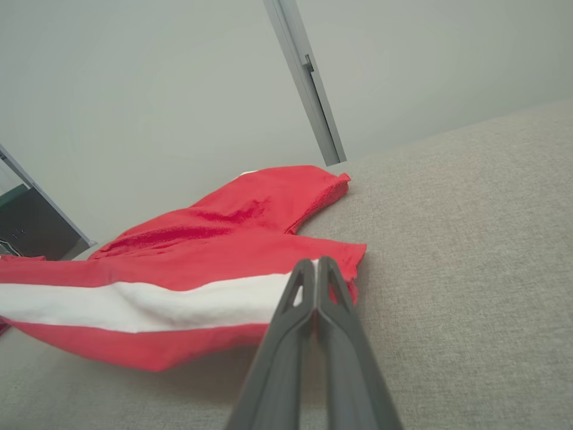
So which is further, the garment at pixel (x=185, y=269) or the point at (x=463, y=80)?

the point at (x=463, y=80)

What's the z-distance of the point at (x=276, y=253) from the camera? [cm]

21.5 cm

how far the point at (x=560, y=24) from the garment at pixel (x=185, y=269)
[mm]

758 mm

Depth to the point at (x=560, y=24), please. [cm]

50.6 cm

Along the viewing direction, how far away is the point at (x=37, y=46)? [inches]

31.2 in

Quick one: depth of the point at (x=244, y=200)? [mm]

364 mm

